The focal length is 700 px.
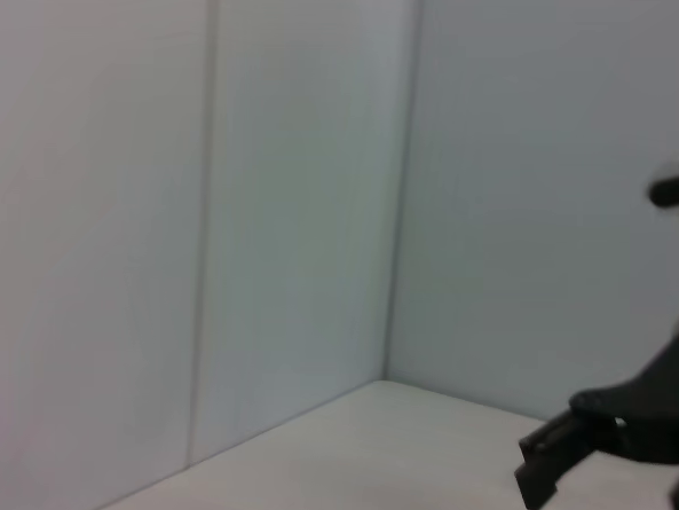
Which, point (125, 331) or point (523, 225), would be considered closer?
point (125, 331)

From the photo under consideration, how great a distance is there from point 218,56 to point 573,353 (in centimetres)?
54.9

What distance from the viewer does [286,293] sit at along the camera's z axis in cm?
71.6

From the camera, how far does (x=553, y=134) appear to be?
84.6 centimetres

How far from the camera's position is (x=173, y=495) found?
56.9cm

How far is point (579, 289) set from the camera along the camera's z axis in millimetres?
842

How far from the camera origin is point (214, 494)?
22.69 inches

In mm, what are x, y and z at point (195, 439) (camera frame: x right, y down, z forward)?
(-128, 164, 620)

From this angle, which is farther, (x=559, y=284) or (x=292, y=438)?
(x=559, y=284)

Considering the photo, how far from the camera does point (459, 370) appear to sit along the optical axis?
0.921 meters

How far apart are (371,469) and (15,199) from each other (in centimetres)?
40.5

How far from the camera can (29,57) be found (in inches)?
16.26

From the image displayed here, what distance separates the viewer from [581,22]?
2.693 feet

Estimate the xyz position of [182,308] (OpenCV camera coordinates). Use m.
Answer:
(-0.130, 0.045, 0.577)

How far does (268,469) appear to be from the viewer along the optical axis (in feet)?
2.088

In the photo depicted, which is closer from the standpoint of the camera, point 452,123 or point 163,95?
point 163,95

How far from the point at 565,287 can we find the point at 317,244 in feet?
1.029

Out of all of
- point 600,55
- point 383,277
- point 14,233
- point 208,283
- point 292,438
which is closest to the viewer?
point 14,233

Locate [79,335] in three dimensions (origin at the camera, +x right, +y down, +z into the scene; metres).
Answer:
(-0.181, 0.056, 0.486)

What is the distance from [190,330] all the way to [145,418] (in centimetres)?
8.0

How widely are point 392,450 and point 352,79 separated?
0.401 m

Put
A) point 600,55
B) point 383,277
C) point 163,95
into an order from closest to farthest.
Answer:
point 163,95 < point 600,55 < point 383,277

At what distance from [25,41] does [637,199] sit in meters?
0.658
